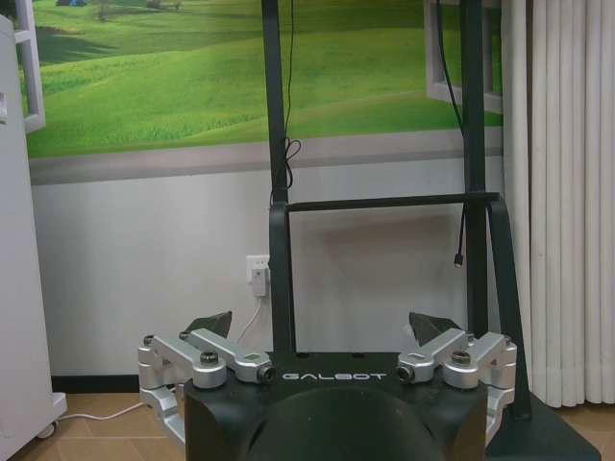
camera-to-point (563, 423) distance (mm)	803
point (447, 82) depth estimate (mm)	1058
point (563, 423) / point (202, 156) distance (mm)	1132
